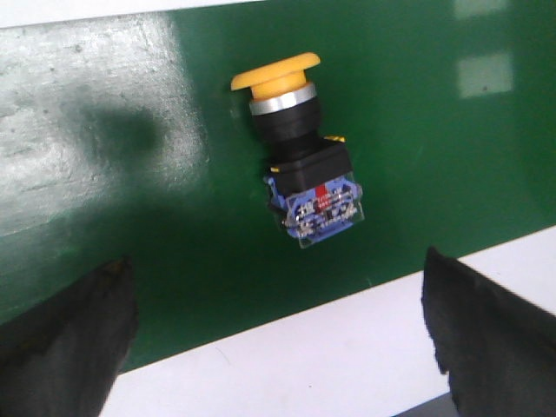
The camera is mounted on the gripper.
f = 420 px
Can you tell how far the surface at column 453, row 369 is from the camera, in cm?
Close to 9.3 cm.

how far away is the surface at column 226, row 56 from the camera in this shot
(Unit: cm)
Around 19.2 cm.

How far is the surface at column 226, row 56 to the surface at column 131, row 35, in cm?
I get 4.1 cm.

Check whether the distance from the camera to the surface at column 131, row 35 is below 30 cm. Yes or no?
yes

If I drew a straight line from the surface at column 395, row 329 to the surface at column 453, row 369, how long would it be, in cm?
Close to 23.0 cm.

